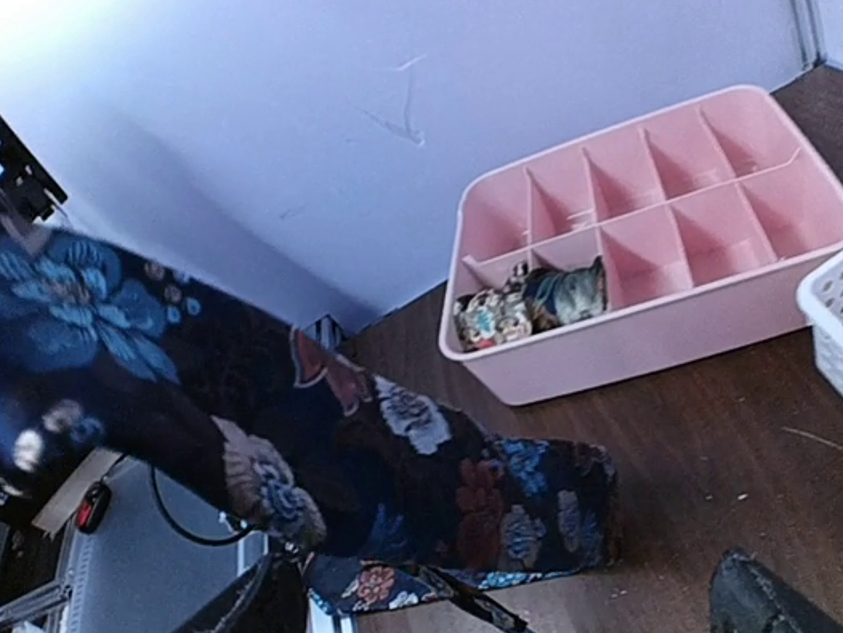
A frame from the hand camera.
If you stood opposite the camera facing the lens, which side is the patterned fabric near x=104, y=348 on, right or left?
[a] right
[b] left
-> a
If the patterned fabric near x=104, y=348 were pushed sideways toward the image's nearest edge, would it go left or right?
[a] left
[b] right
-> a
